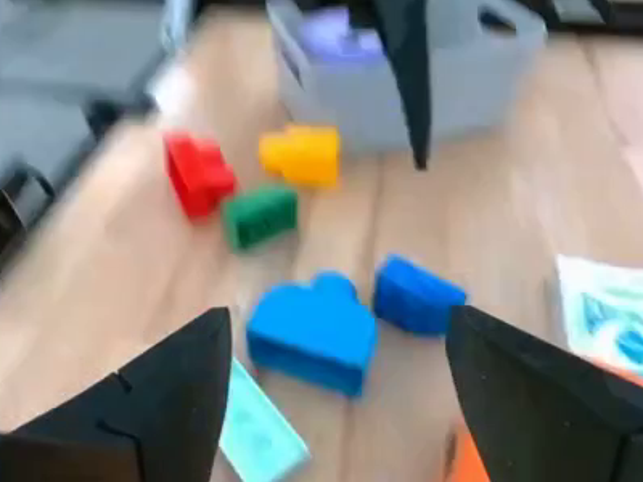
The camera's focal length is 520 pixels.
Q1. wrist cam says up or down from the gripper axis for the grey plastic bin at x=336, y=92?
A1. up

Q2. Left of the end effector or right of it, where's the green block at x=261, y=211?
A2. left

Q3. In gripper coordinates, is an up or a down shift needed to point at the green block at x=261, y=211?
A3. down

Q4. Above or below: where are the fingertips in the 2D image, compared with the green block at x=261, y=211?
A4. Below.

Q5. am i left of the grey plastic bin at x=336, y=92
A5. Yes.

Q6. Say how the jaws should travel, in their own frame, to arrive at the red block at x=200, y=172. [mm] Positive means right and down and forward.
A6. -70, 28, 252

